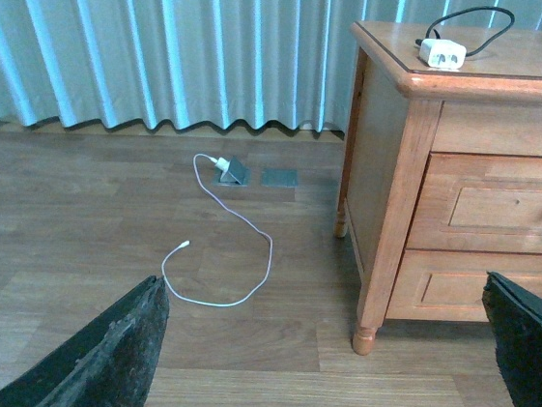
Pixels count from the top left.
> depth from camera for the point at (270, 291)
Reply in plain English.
From the viewpoint of this photo, the point at (270, 291) is 85.1 cm away.
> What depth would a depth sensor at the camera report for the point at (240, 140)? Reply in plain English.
The depth at the point at (240, 140) is 157.1 cm.
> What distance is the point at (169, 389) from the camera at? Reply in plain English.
The point at (169, 389) sits 65.0 cm from the camera.
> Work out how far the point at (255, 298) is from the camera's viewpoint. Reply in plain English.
The image puts the point at (255, 298) at a depth of 83.4 cm.
